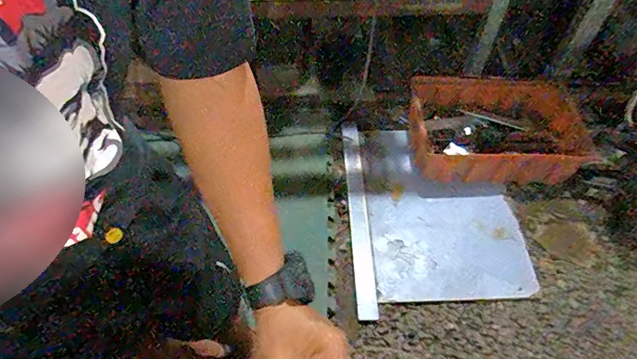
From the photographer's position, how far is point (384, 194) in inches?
57.34

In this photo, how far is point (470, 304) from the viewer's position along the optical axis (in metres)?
1.24

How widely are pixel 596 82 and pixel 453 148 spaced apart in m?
0.47

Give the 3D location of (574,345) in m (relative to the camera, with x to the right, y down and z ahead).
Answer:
(0.719, 0.465, 1.191)

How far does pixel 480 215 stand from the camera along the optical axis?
141.0cm

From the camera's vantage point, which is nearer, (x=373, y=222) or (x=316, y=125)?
(x=373, y=222)

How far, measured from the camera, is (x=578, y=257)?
4.324ft

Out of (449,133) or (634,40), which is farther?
(449,133)

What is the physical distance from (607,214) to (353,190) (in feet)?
2.69

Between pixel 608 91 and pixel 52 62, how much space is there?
1336 millimetres

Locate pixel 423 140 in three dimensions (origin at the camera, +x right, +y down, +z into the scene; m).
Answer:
(0.384, -0.140, 1.548)

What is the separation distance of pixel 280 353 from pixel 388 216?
103.2 centimetres

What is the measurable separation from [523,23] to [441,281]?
0.81 metres

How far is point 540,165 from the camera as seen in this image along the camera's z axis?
4.757 feet

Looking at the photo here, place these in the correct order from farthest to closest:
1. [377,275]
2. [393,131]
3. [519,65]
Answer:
[393,131]
[519,65]
[377,275]

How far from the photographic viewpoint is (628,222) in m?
1.35

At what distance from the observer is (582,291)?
1268 mm

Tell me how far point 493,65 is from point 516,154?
316 millimetres

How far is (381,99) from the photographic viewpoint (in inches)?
62.56

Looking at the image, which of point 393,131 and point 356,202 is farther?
point 393,131

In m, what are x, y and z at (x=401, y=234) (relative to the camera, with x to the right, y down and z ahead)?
(0.268, 0.176, 1.364)

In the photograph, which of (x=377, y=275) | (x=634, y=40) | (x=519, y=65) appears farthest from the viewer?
(x=519, y=65)

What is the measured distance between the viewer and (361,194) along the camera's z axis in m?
1.44
